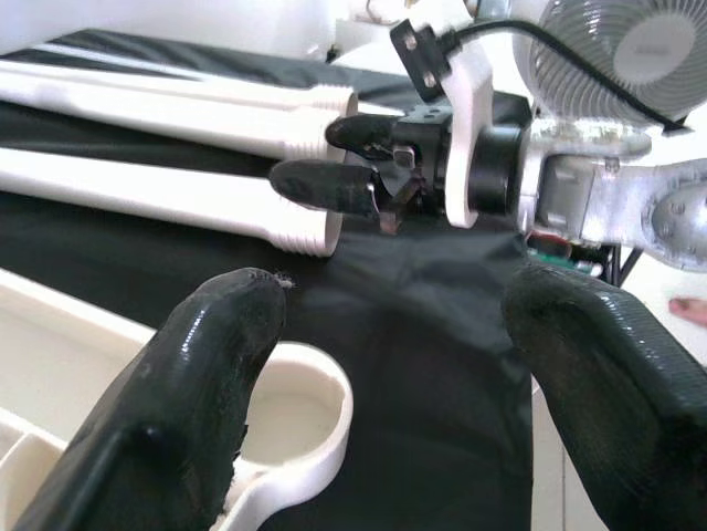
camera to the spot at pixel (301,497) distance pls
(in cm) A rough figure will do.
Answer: Depth: 18 centimeters.
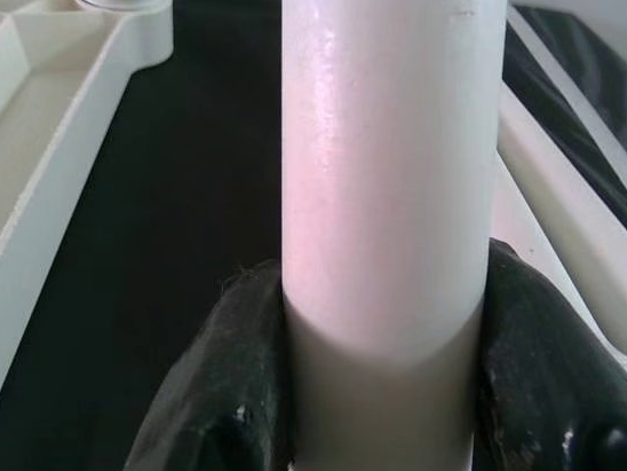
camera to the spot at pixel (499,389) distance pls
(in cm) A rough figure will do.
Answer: Depth: 6 centimeters.
